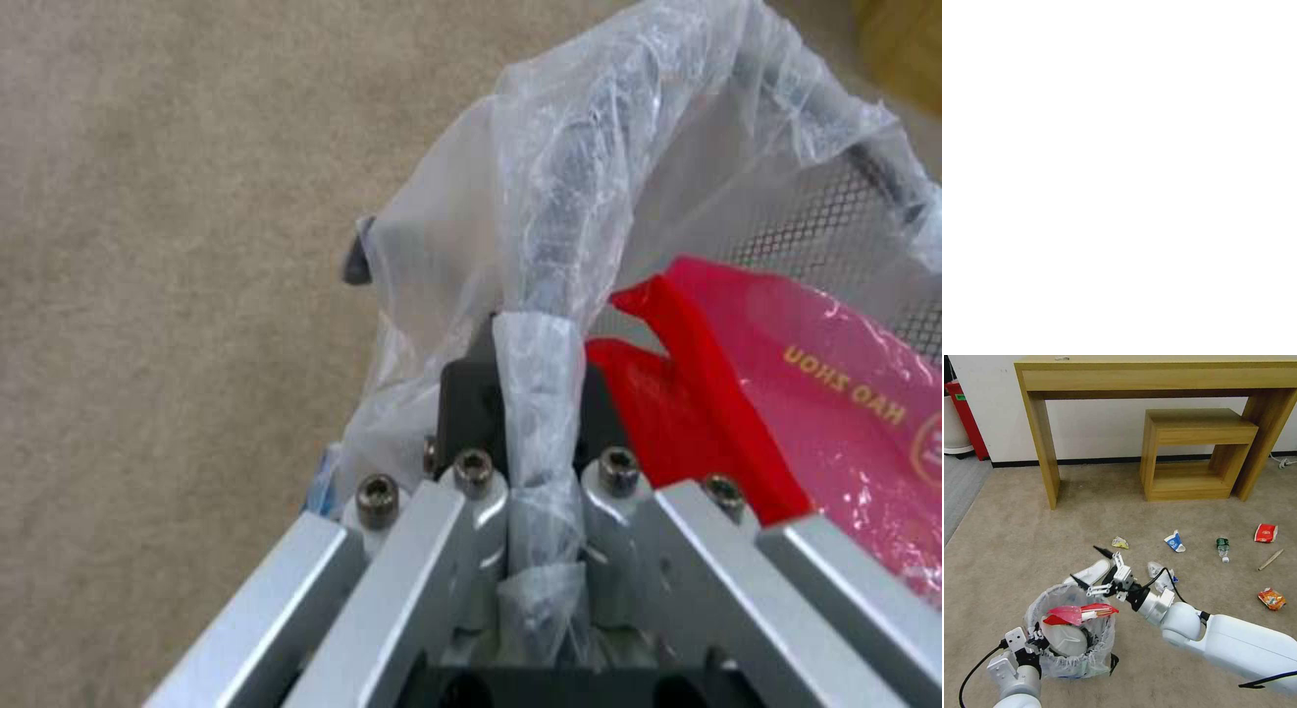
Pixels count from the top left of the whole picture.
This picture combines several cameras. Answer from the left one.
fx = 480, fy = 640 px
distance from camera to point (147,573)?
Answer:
Approx. 30.5 centimetres.
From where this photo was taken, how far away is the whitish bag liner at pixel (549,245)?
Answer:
Approx. 10.8 centimetres.
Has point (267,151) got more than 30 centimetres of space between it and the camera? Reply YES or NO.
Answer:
YES.
